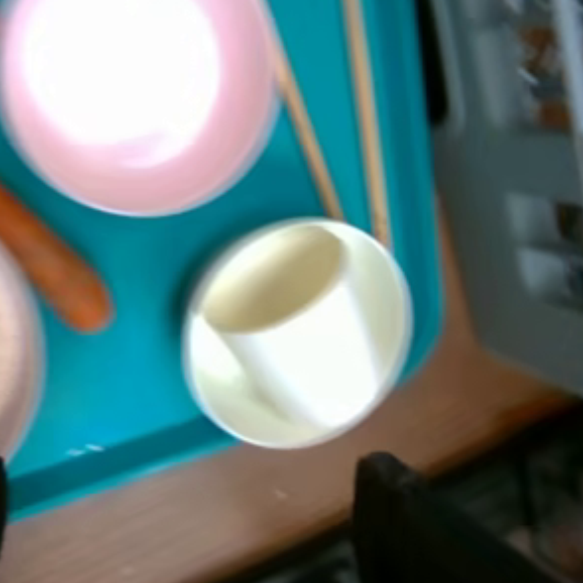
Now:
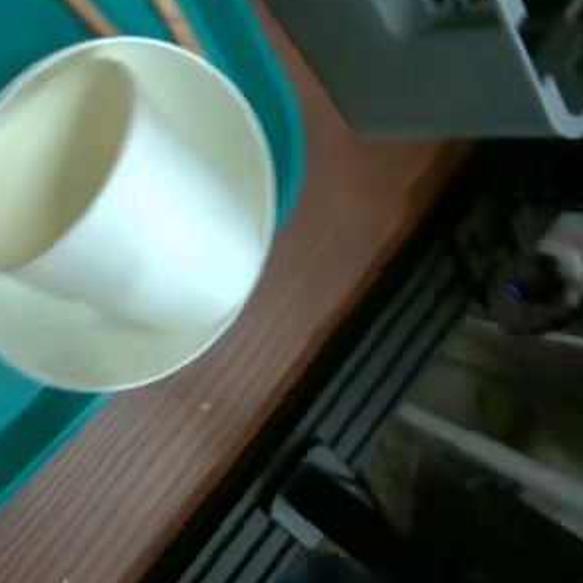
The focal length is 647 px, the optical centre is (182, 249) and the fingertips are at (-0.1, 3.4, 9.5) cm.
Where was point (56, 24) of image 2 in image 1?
[307, 201]
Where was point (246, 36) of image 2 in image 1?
[423, 250]
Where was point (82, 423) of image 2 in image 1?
[202, 454]
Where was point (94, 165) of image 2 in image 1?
[300, 297]
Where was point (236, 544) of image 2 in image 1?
out of view
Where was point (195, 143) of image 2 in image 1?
[366, 308]
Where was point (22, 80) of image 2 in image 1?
[273, 226]
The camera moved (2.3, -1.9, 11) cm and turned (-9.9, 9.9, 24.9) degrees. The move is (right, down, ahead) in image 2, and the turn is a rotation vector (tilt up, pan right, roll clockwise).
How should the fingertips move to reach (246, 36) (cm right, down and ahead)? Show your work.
Match in image 1: (423, 250)
Lens distortion: small
Corrected for the turn = (423, 250) rotated by (9.9, -9.9, -24.9) degrees = (265, 66)
Disparity in y = 66 − 36 = 30 px
Pixels from centre = 66 − 249 = -183 px
Depth = (focal length × move down − pixels from centre × move ahead) / disparity = (647 × (-1.9) − (-183) × 11) / 30 = (-1229.3 − (-2013)) / 30 = 783.7 / 30 = 26.1 cm
Right of the camera = (x − centre x) × depth / focal length = (246 − 182) × 26.1 / 647 = 2.6 cm
Down from the camera = (y − centre y) × depth / focal length = (36 − 249) × 26.1 / 647 = -8.6 cm
Offset = (right, down, depth) − fingertips = (2.6, -8.6, 26.1) − (-0.1, 3.4, 9.5) = (2.7, -12.0, 16.6) cm
Between the fingers? no
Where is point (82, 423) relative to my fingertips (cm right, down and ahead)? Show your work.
Match in image 1: (202, 454)
Lens distortion: small
Corrected for the turn = (202, 454) rotated by (9.9, -9.9, -24.9) degrees = (152, 337)
Disparity in y = 337 − 423 = -86 px
Pixels from centre = 337 − 249 = 88 px
Depth = (focal length × move down − pixels from centre × move ahead) / disparity = (647 × (-1.9) − 88 × 11) / (-86) = (-1229.3 − 968) / (-86) = -2197.3 / (-86) = 25.6 cm
Right of the camera = (x − centre x) × depth / focal length = (82 − 182) × 25.6 / 647 = -4.0 cm
Down from the camera = (y − centre y) × depth / focal length = (423 − 249) × 25.6 / 647 = 6.9 cm
Offset = (right, down, depth) − fingertips = (-4.0, 6.9, 25.6) − (-0.1, 3.4, 9.5) = (-3.9, 3.5, 16.1) cm
Between the fingers? no
